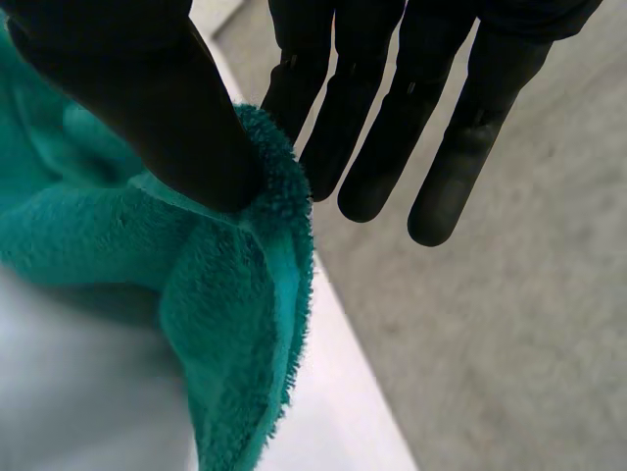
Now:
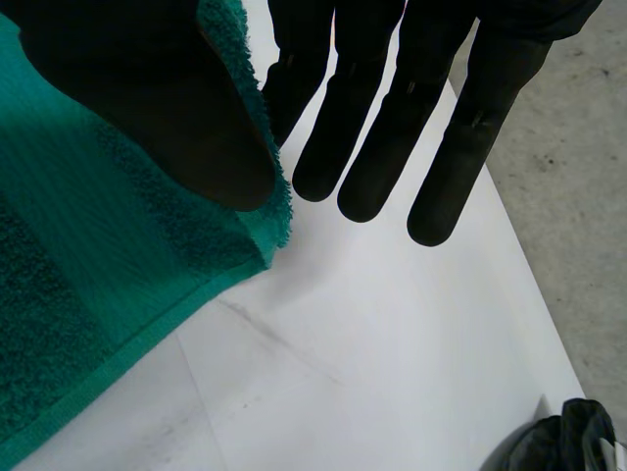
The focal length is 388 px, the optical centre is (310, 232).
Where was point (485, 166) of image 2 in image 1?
[351, 330]
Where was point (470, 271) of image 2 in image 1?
[312, 437]
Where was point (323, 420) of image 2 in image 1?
out of view
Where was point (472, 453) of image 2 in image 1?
out of view
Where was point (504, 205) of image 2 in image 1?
[368, 362]
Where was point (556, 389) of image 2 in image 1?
out of view
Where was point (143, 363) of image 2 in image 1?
out of view
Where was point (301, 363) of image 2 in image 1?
out of view
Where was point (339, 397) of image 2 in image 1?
out of view
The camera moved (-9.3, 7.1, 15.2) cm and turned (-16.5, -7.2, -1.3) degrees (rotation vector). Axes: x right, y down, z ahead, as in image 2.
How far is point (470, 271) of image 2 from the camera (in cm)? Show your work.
In image 1: (312, 437)
Lens distortion: small
Corrected for the turn = (312, 437) rotated by (16.5, 7.2, 1.3) degrees = (356, 311)
Parallax in x = 356 - 470 = -114 px
Pixels from centre = 356 - 310 = 46 px
Depth = (focal length * move right - pixels from centre * move ahead) / parallax = (388 * (-9.3) - 46 * 15.2) / (-114) = (-3608.4 - 699.2) / (-114) = -4307.6 / (-114) = 37.8 cm
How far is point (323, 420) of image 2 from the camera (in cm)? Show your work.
In image 1: out of view, so can't triangulate
Depth: about 18.0 cm
